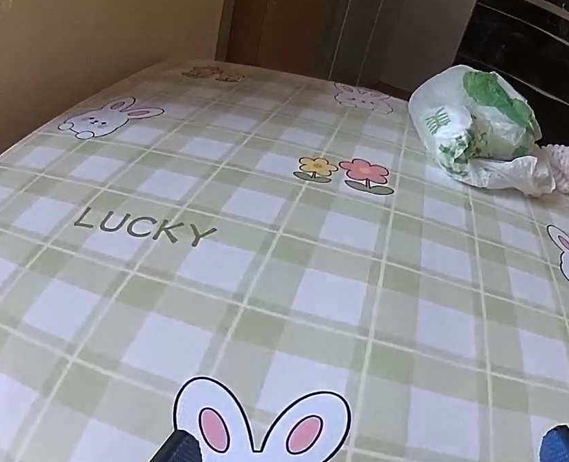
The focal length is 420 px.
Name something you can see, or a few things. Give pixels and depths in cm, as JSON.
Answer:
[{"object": "table", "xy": [235, 280], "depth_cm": 22.4}]

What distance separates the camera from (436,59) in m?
1.855

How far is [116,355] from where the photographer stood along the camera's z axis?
177 millimetres

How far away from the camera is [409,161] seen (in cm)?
37.4

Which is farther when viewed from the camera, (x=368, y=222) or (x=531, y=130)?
(x=531, y=130)

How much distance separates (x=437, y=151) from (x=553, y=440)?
0.304m

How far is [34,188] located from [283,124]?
22.9cm

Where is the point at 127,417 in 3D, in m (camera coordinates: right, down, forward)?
(-0.068, 0.073, 0.154)

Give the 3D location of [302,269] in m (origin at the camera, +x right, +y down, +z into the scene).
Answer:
(0.010, 0.021, 0.236)

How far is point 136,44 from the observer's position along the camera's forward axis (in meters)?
0.516

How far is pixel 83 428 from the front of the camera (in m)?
0.146

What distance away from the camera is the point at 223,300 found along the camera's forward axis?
212 millimetres

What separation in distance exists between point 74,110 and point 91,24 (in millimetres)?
132

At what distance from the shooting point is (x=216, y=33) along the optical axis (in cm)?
67.1

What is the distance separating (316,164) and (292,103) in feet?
0.454

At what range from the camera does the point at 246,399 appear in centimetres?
16.8

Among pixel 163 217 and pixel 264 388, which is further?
pixel 163 217

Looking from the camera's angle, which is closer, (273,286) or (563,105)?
(273,286)
